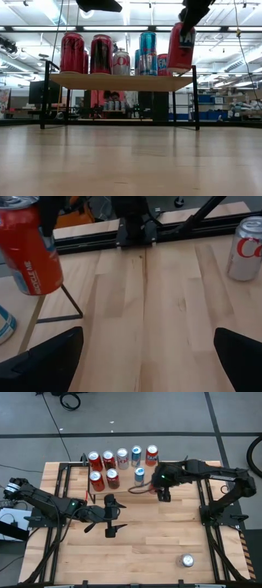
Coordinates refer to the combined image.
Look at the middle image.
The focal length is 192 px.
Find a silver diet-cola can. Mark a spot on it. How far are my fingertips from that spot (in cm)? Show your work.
Where the fingertips would meet: pixel (150, 337), depth ≈ 11.0 cm
Silver diet-cola can: pixel (246, 248), depth ≈ 36.2 cm
Ahead = object depth − fingertip depth = 36.2 − 11.0 = 25.2 cm
Right of the fingertips ≈ 20.5 cm
Down from the fingertips ≈ -12.4 cm
Distance = √(ahead² + right² + down²) = √(25.2² + 20.5² + (-12.4)²) = 34.8 cm
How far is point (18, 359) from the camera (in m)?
0.066
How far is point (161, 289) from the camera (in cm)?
45.9
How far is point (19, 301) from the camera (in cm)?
29.6
